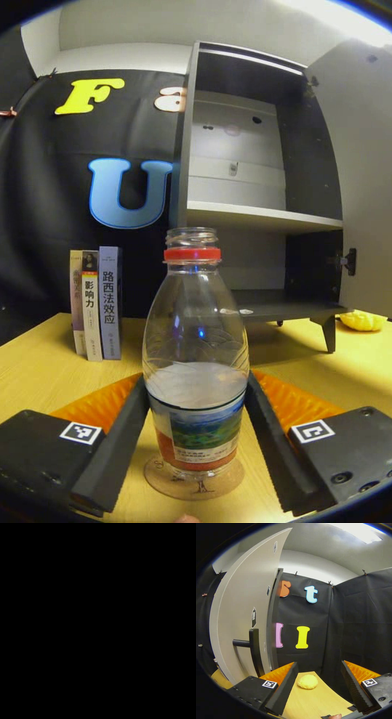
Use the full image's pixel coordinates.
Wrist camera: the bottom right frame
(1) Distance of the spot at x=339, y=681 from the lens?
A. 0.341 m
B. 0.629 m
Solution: B.
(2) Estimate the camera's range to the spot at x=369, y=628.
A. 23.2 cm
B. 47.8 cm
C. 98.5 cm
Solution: B.
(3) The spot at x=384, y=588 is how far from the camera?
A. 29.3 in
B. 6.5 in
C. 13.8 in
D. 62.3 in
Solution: C.
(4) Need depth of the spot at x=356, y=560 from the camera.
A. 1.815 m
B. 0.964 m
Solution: B.
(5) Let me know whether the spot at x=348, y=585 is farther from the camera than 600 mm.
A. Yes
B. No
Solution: A.
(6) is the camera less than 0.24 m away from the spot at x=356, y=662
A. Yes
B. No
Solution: B.
